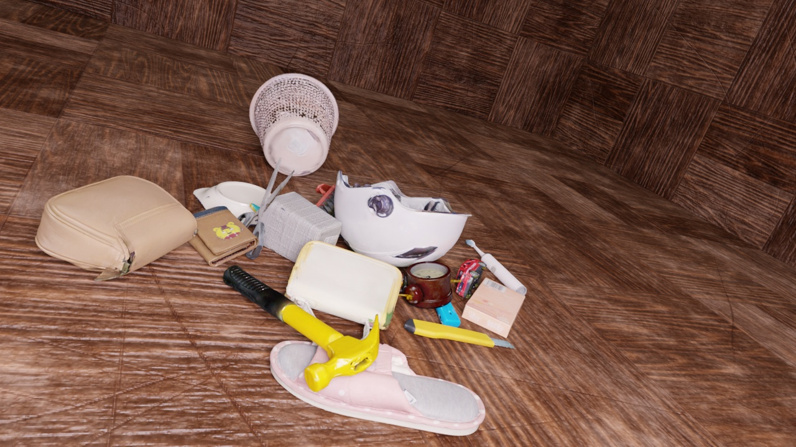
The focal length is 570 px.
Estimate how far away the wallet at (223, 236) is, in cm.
91.9
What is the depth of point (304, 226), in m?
0.944
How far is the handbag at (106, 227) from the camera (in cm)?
80.3
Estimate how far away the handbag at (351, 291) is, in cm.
85.2
